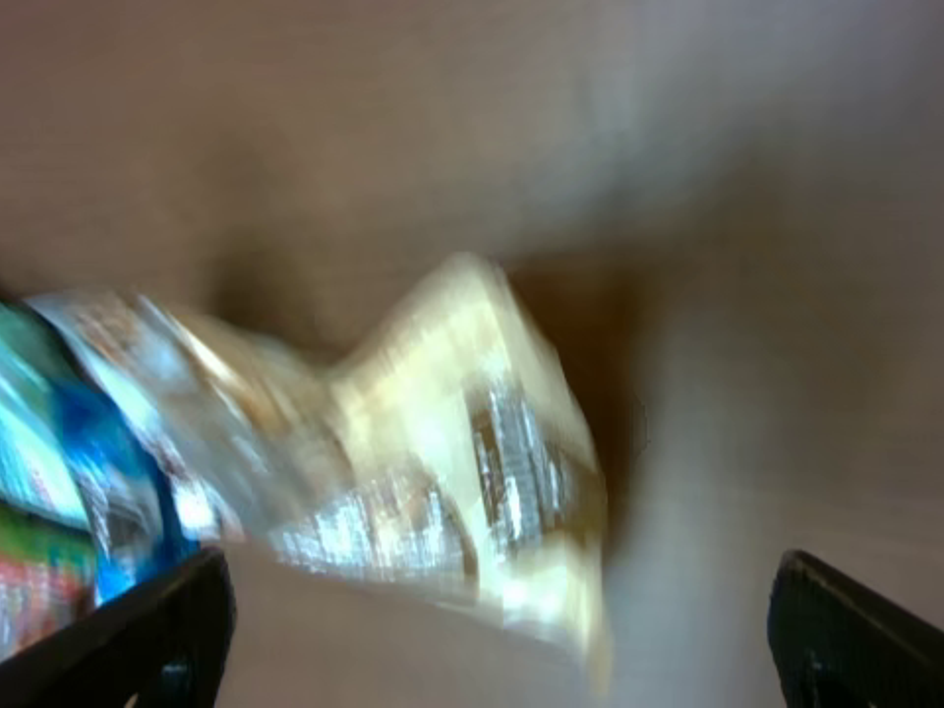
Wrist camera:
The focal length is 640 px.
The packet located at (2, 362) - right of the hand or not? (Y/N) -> N.
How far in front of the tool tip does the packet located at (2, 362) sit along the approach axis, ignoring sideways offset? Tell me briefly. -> The packet located at (2, 362): 18.1 centimeters.
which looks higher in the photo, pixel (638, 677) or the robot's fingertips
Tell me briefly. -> In the photo, the robot's fingertips appear higher than pixel (638, 677).
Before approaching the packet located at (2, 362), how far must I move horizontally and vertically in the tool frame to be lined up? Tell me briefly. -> Shift 22.3 centimeters left and 5.1 centimeters down.
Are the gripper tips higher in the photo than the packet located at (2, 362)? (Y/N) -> N.
